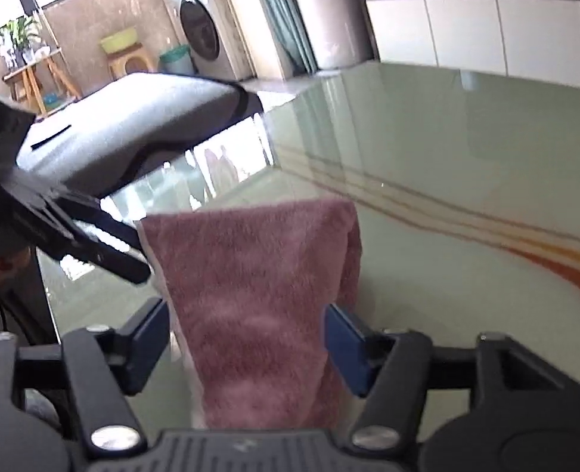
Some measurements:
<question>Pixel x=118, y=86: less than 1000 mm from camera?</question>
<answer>no</answer>
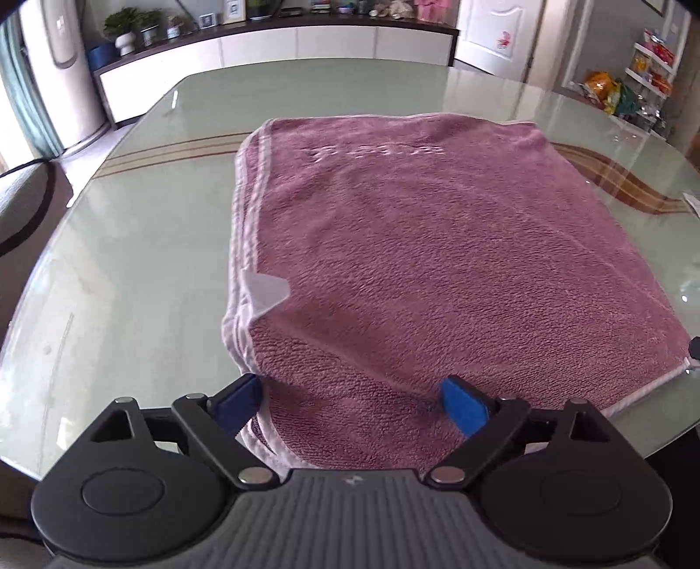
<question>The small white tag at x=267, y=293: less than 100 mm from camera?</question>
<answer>no</answer>
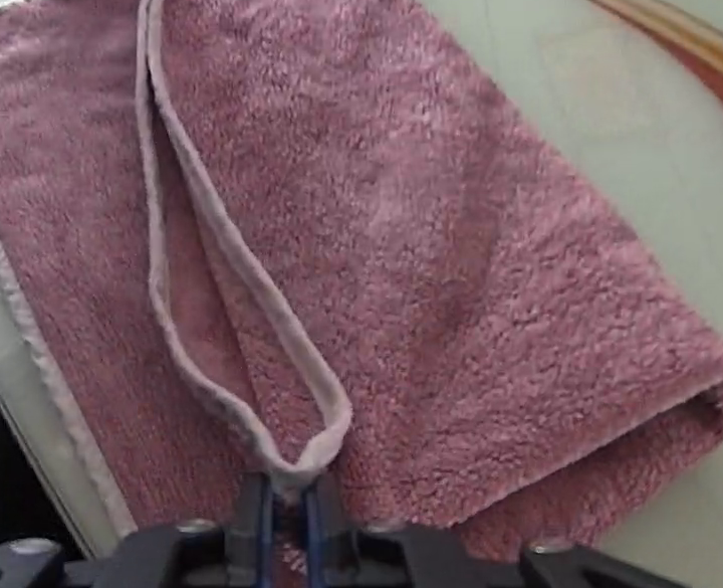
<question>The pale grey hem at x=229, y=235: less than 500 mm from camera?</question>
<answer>yes</answer>
